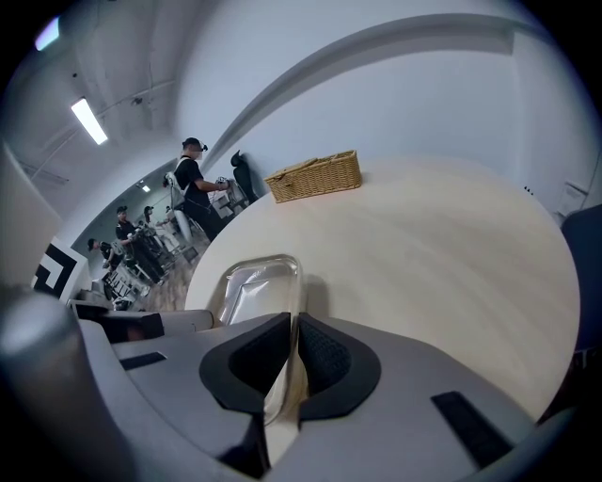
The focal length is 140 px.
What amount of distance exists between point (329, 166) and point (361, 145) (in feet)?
2.619

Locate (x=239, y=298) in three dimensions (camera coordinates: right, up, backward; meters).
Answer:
(-0.074, -0.069, -0.156)

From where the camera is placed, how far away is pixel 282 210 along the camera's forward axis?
17.11 inches

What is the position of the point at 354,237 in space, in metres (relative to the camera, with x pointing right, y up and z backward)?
(0.087, 0.006, -0.222)

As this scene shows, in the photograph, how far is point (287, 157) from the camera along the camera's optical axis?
1.315 metres

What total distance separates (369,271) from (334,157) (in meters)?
0.398

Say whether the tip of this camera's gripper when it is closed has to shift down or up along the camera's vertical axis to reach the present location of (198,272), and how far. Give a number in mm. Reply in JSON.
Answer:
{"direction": "down", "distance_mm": 31}

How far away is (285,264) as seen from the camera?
15.6cm

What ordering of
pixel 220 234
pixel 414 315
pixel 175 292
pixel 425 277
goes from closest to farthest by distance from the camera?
pixel 414 315
pixel 425 277
pixel 220 234
pixel 175 292

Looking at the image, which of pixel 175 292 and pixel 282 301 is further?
pixel 175 292

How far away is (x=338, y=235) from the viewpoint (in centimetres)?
24.2

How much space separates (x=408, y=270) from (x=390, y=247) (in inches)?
1.79

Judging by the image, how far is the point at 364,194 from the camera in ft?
1.063

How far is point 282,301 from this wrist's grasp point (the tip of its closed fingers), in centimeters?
4.0

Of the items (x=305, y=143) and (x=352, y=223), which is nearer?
(x=352, y=223)

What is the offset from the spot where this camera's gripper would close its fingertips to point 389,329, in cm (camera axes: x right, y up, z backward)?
(9.0, -3.0, 0.0)

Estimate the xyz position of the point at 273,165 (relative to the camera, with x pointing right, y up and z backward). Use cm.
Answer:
(-31.1, 86.3, -148.6)

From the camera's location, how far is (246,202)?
160.5 cm

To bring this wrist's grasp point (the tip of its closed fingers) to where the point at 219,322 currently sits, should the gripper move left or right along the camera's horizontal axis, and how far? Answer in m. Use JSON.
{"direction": "left", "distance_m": 0.091}

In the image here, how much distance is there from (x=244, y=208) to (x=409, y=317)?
1.708 metres

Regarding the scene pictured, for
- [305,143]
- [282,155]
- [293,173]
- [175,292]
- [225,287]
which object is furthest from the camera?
[175,292]

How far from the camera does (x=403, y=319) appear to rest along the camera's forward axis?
4.25 inches

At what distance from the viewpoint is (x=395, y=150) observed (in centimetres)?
76.2

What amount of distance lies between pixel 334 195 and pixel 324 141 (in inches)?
36.42

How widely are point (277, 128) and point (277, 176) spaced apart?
1.112 metres

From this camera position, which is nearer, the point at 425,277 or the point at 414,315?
the point at 414,315

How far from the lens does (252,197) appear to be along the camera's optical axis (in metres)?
1.675
